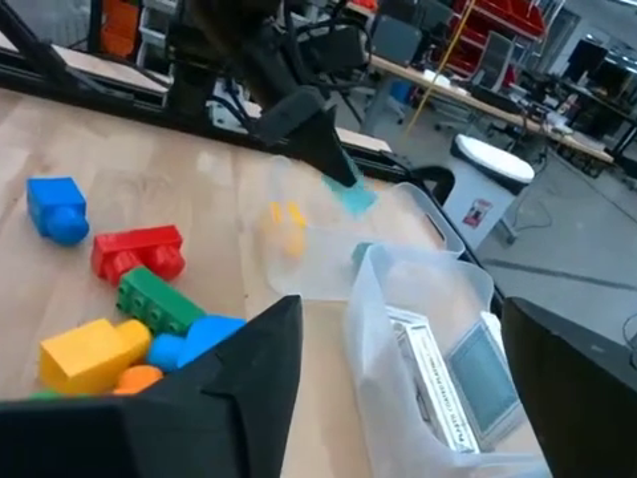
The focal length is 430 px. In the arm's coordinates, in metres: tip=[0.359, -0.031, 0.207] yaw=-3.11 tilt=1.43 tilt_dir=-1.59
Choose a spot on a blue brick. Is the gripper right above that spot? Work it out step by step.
Blue brick: pixel (56, 210)
Where the gripper would land: below the image
Error right in the image ≈ -0.214 m
Error up in the image ≈ 0.220 m
Image right, in the arm's axes = (cos(yaw), sin(yaw)) = (cos(-3.11), sin(-3.11)) = (-1.000, -0.032)
Image up, in the arm's axes = (-sin(yaw), cos(yaw)) = (0.032, -1.000)
Move = error right * image right + error up * image up = -0.214 * (-1.000, -0.032) + 0.220 * (0.032, -1.000) = (0.221, -0.213) m
Target = tip + move = (0.359, -0.031) + (0.221, -0.213) = (0.580, -0.244) m
Distance to move = sqrt(0.221^2 + (-0.213)^2) = 0.307 m
Lined up (within 0.02 m)? 0.307 >= 0.02, so no
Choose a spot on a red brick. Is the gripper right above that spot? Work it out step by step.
Red brick: pixel (138, 250)
Where the gripper would land: below the image
Error right in the image ≈ -0.144 m
Error up in the image ≈ 0.208 m
Image right, in the arm's axes = (cos(yaw), sin(yaw)) = (cos(-3.11), sin(-3.11)) = (-1.000, -0.032)
Image up, in the arm's axes = (-sin(yaw), cos(yaw)) = (0.032, -1.000)
Move = error right * image right + error up * image up = -0.144 * (-1.000, -0.032) + 0.208 * (0.032, -1.000) = (0.151, -0.203) m
Target = tip + move = (0.359, -0.031) + (0.151, -0.203) = (0.510, -0.234) m
Distance to move = sqrt(0.151^2 + (-0.203)^2) = 0.253 m
Lined up (within 0.02 m)? 0.253 >= 0.02, so no
